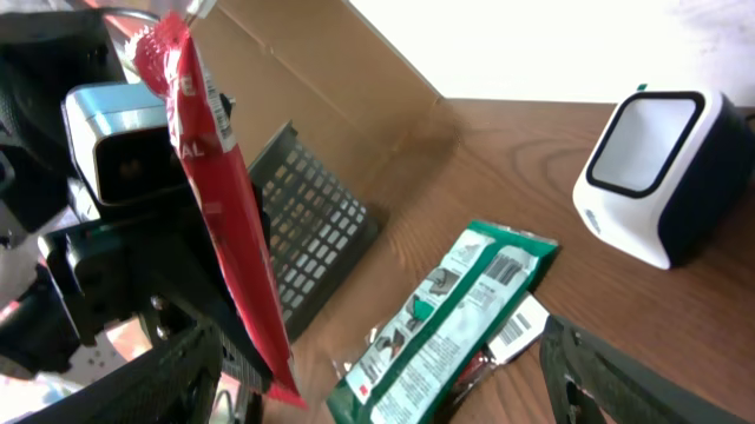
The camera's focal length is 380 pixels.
In a mirrored copy of this image, which would be further right, the barcode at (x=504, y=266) or the red packet at (x=169, y=64)?
the red packet

If a robot sorting these two by position mixed up its rule and ordered them right-to-left instead of left-to-right, which comes first, the red packet at (x=169, y=64) or the barcode?
the barcode

Someone says the red packet at (x=169, y=64) is nearer to the camera than the barcode. Are they right?
yes

